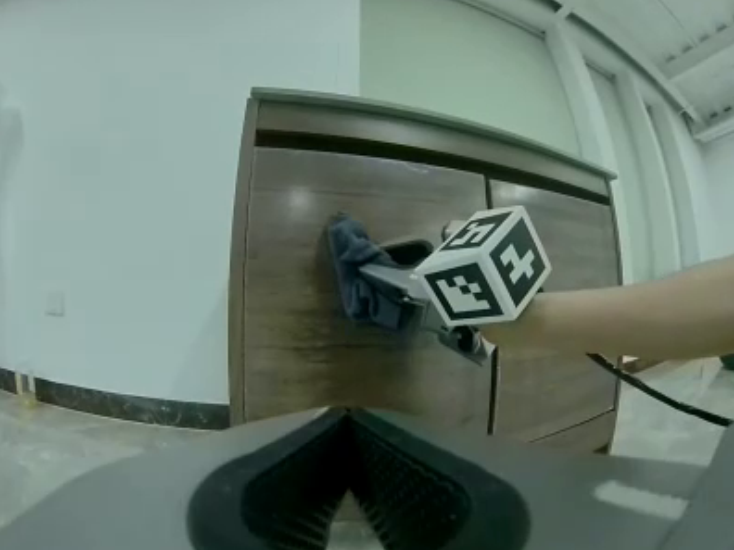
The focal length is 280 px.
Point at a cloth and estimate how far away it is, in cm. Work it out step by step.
Position in the image: (377, 304)
Edges: (348, 215), (381, 327)
Apparent size = sqrt((381 - 348)**2 + (327 - 215)**2) = 117 px
Actual size ~ 14.5 cm
Depth = focal length * actual size / apparent size = 280 * 14.5 / 117 = 34.7 cm
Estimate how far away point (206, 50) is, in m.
0.87
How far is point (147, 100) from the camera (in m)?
0.82
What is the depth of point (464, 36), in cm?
130.8
